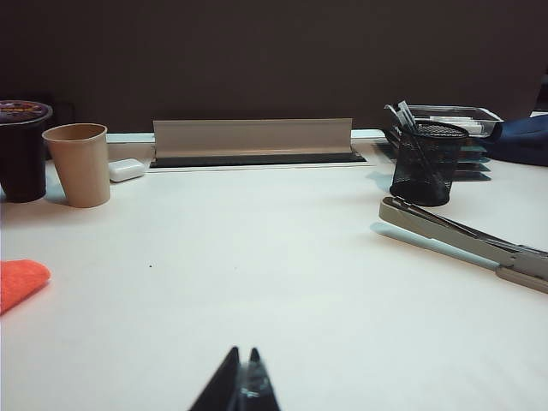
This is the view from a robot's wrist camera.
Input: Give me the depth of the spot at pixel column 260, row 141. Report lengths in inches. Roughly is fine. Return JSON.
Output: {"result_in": 28}
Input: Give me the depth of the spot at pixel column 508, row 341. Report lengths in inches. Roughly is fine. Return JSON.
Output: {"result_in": 13}
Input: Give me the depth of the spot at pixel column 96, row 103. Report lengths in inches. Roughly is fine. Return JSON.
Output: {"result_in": 28}
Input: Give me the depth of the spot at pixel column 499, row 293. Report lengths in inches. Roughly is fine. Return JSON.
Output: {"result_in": 15}
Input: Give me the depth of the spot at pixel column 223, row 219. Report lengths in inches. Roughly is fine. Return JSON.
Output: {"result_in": 19}
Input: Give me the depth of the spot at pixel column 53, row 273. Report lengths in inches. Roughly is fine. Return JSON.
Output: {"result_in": 15}
